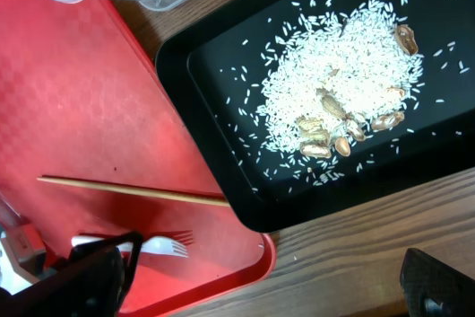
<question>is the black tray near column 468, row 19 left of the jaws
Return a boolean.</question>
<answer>False</answer>
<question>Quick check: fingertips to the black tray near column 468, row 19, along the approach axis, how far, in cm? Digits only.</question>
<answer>17</answer>
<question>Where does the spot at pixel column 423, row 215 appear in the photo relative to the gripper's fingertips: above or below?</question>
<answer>Above</answer>
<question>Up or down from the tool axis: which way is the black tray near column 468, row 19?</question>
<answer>up</answer>
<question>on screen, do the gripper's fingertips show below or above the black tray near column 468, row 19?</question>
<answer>Below</answer>
